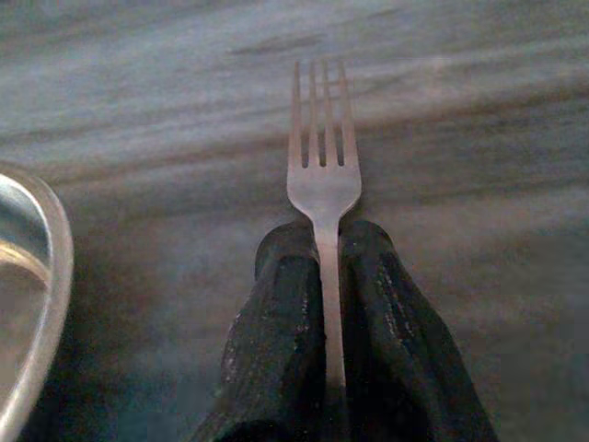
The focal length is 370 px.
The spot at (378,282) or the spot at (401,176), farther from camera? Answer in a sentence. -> My answer is the spot at (401,176).
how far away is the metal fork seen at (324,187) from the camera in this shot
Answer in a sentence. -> It's about 120 mm away.
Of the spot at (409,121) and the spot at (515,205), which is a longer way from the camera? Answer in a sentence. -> The spot at (409,121) is the farther one.
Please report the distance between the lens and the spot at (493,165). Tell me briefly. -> 115 mm from the camera.
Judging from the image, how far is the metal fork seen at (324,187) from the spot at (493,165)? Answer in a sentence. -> It comes to 53 mm.
